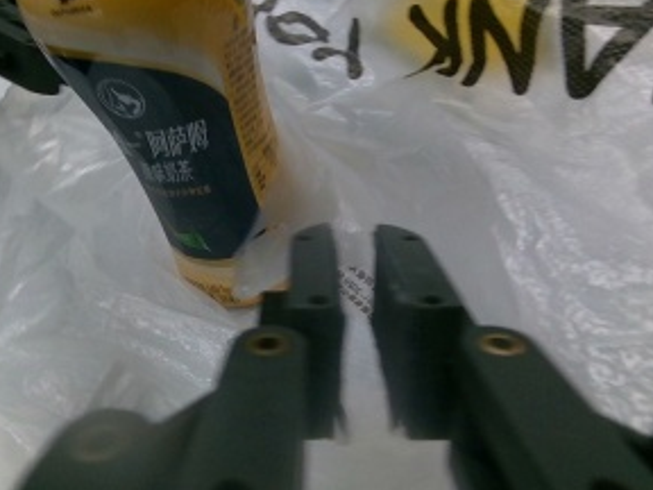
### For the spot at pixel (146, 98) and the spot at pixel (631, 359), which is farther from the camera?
The spot at pixel (631, 359)

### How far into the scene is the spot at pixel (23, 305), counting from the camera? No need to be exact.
21 cm

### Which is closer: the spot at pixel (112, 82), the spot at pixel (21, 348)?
The spot at pixel (112, 82)

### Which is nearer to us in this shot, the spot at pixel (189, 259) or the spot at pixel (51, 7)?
The spot at pixel (51, 7)

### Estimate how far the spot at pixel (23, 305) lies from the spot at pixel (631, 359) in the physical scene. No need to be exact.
24 cm

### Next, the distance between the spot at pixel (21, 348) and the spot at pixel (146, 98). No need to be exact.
14 cm

